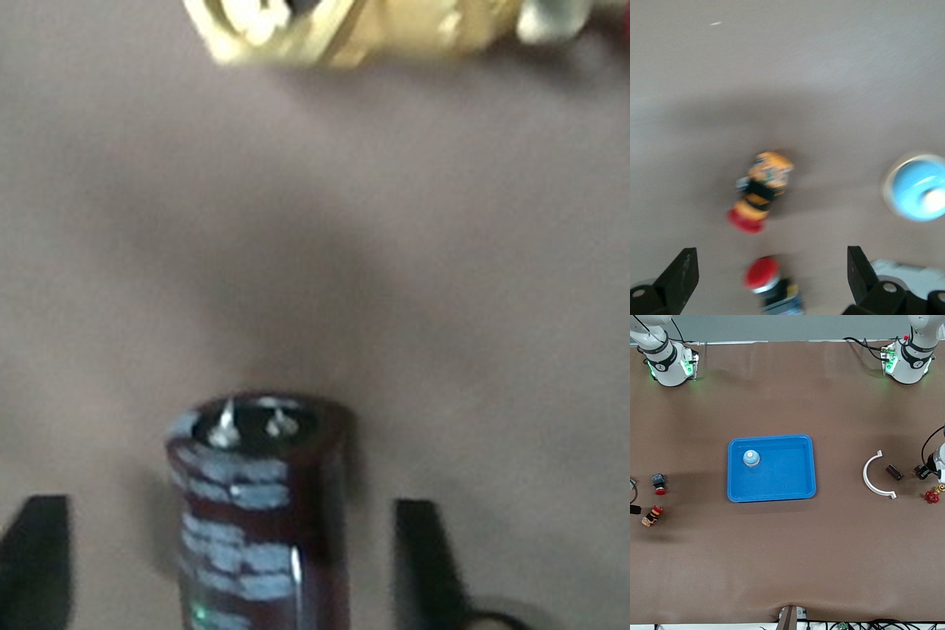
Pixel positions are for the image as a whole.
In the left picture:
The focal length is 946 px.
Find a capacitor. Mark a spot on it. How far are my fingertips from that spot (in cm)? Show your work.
Where the fingertips would meet: pixel (228, 578), depth ≈ 16.4 cm
Capacitor: pixel (261, 582), depth ≈ 14.7 cm
Forward = object depth - fingertip depth = 14.7 - 16.4 = -1.7 cm
Right of the fingertips ≈ 0.6 cm
Down from the fingertips ≈ -0.6 cm
Straight-line distance = √(forward² + right² + down²) = √((-1.7)² + 0.6² + (-0.6)²) = 1.9 cm
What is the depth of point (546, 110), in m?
0.15
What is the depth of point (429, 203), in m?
0.16
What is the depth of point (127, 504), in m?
0.18
